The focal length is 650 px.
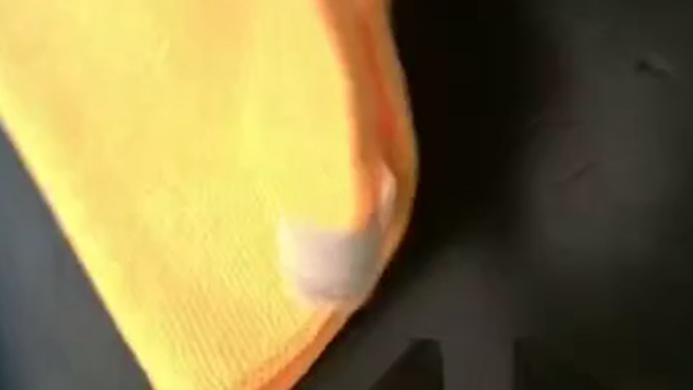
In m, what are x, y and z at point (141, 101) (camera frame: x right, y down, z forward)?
(-0.048, -0.022, 0.163)

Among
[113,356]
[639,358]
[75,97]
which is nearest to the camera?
[639,358]

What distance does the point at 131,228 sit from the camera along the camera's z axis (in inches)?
6.41

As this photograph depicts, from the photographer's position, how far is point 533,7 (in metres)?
0.138

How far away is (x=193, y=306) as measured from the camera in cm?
15.4

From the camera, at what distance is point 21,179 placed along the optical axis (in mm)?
219

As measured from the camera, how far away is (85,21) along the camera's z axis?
0.170 metres

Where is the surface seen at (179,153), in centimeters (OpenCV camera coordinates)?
(-3.8, -0.9, 15.8)

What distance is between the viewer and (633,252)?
0.415 feet

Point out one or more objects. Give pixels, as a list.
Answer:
- white tag [330,258]

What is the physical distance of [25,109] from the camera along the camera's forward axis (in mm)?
178

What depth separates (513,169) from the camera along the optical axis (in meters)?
0.140

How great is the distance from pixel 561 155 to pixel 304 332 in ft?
0.220

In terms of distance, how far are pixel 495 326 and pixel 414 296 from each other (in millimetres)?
20

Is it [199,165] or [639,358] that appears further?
[199,165]

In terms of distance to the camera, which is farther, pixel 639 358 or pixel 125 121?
pixel 125 121

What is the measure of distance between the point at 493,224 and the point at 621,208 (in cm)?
2.8

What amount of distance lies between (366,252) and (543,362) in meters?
0.046
